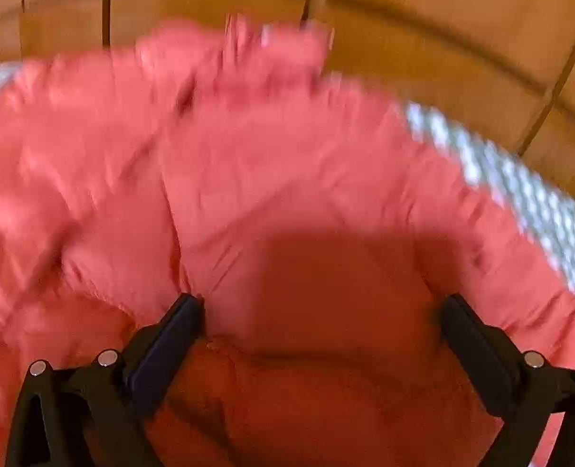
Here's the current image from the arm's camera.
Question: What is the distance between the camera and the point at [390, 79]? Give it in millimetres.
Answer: About 369 mm

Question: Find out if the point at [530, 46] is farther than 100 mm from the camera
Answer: Yes

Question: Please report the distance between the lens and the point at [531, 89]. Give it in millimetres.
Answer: About 292 mm

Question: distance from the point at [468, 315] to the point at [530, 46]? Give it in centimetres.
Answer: About 44.6 cm

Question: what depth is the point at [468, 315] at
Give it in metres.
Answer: About 0.085 m

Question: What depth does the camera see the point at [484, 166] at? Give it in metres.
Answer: About 0.275 m

